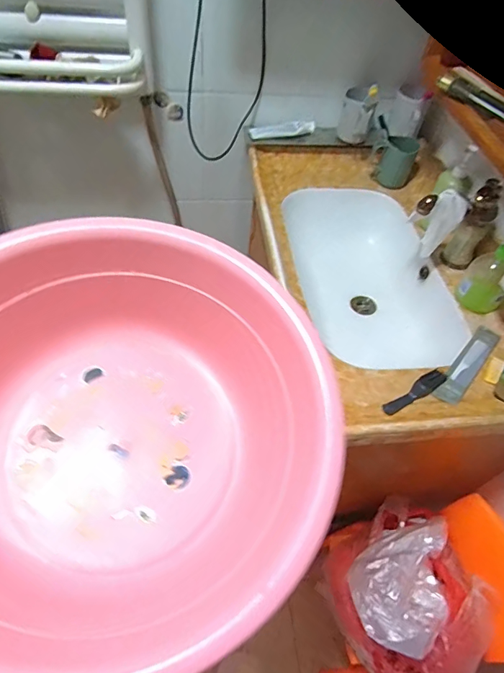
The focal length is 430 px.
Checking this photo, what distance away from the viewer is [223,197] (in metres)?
1.336

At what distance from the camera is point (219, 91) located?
1.060 meters

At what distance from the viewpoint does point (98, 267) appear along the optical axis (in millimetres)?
555

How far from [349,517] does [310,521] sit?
813mm

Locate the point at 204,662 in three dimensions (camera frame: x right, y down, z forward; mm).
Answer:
(-37, 253, 334)

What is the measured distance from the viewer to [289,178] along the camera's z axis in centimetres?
113.9

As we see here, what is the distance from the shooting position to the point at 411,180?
1.140m

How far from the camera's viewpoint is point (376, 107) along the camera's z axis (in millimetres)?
1065

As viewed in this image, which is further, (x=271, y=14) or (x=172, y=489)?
(x=271, y=14)

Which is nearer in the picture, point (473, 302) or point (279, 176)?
point (473, 302)

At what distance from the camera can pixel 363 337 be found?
1.130 metres

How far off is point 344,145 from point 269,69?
28.6cm

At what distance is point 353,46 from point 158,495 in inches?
40.05

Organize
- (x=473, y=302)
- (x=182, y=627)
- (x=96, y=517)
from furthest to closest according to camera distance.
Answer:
1. (x=473, y=302)
2. (x=96, y=517)
3. (x=182, y=627)

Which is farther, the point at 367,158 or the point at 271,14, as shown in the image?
the point at 367,158

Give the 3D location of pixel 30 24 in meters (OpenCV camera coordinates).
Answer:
(-0.443, -0.625, 0.859)

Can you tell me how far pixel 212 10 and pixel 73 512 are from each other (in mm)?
983

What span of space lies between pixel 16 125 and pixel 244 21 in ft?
2.545

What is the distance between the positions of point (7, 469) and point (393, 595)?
677 millimetres

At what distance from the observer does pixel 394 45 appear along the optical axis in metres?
0.968

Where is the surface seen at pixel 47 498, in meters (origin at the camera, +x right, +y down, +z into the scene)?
(-0.254, 0.202, 0.535)

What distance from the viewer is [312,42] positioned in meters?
0.956

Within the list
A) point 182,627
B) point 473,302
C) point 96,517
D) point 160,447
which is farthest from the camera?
point 473,302
